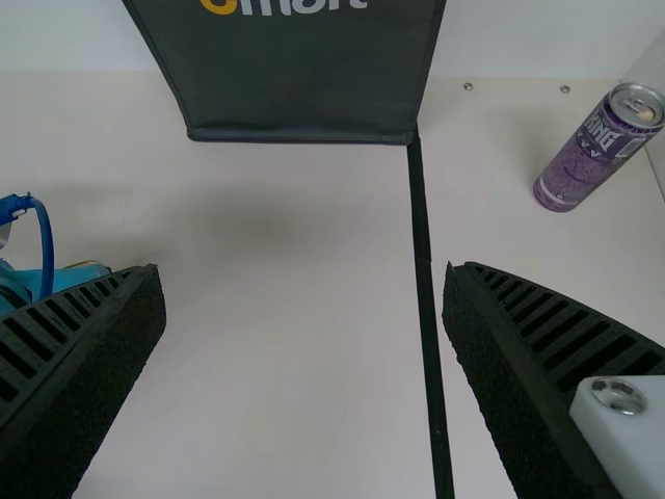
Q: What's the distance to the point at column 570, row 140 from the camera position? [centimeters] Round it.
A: 43 cm
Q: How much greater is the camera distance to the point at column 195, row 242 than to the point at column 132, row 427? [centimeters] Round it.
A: 8 cm
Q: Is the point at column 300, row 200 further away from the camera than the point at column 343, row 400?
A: Yep
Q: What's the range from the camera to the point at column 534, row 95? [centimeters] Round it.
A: 58 cm
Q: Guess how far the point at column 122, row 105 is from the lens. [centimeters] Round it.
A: 57 cm
